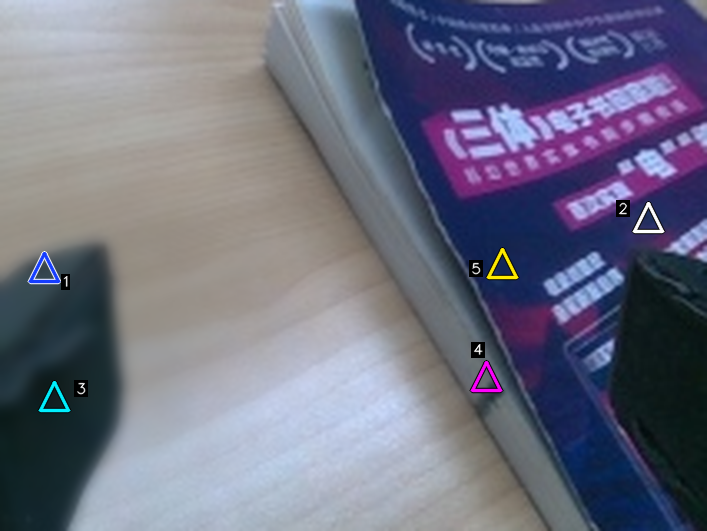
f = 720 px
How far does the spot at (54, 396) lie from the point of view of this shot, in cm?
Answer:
8.0 cm.
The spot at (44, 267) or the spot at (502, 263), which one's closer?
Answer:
The spot at (44, 267).
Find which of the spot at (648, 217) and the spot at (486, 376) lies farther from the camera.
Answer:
The spot at (648, 217).
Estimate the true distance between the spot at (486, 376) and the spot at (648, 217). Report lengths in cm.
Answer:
8.3 cm.
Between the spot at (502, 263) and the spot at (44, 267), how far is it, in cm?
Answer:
11.3 cm.
